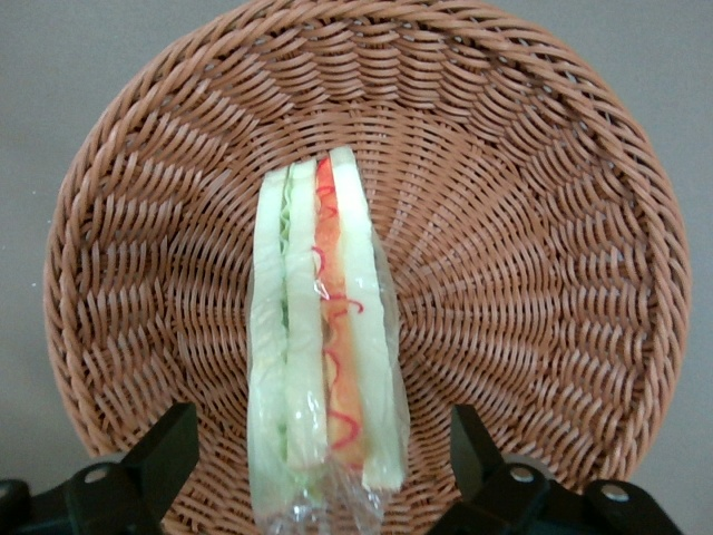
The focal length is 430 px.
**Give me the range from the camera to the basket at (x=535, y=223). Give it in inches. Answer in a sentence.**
In this image, the depth of the basket at (x=535, y=223) is roughly 9.0 in.

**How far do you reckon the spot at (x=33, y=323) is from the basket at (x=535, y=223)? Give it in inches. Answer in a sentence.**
Taking depth into account, the spot at (x=33, y=323) and the basket at (x=535, y=223) are 11.5 in apart.

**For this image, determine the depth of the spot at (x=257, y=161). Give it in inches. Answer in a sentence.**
The range from the camera to the spot at (x=257, y=161) is 8.9 in.

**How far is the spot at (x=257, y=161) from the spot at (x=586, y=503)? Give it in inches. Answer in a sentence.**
The actual distance between the spot at (x=257, y=161) and the spot at (x=586, y=503) is close to 7.8 in.

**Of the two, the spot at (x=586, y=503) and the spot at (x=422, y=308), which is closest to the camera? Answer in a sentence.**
Weighing the spot at (x=586, y=503) against the spot at (x=422, y=308) for camera distance, the nearer is the spot at (x=586, y=503).

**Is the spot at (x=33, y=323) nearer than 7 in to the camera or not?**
no

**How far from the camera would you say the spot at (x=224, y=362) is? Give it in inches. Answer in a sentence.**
From the look of it, the spot at (x=224, y=362) is 9.6 in from the camera.

